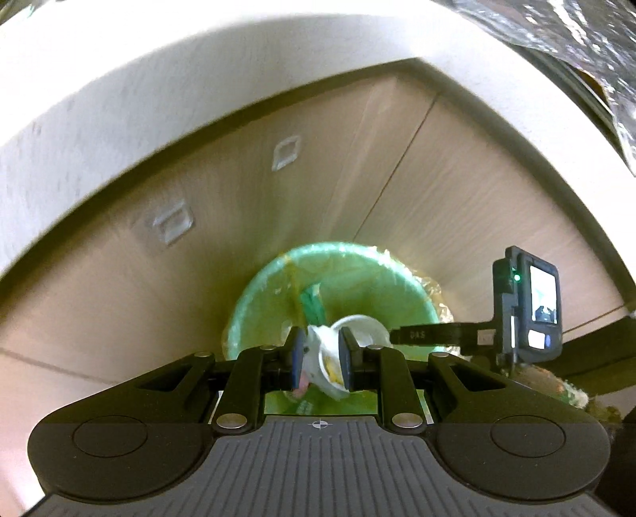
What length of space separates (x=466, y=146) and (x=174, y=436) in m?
0.359

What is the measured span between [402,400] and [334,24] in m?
0.207

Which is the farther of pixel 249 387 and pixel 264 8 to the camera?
pixel 264 8

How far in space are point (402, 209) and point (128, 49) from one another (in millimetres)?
397

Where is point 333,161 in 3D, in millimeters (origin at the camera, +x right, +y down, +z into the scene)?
(16, -105, 302)

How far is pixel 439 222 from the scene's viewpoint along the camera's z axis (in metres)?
0.396

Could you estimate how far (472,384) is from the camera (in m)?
0.077

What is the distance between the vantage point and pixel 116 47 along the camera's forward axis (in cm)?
10.0

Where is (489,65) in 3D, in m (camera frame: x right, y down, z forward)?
(0.165, -0.190, 0.206)

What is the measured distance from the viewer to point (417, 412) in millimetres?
63

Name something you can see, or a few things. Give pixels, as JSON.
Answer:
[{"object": "crushed white cup", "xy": [327, 360]}]

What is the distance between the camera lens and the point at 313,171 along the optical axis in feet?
0.945

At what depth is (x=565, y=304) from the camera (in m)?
0.299

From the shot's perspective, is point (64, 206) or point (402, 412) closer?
point (402, 412)

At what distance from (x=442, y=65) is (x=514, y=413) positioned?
312mm

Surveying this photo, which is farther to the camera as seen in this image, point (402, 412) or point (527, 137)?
point (527, 137)

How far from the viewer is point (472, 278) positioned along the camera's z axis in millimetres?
408

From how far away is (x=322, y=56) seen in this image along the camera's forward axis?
5.83 inches
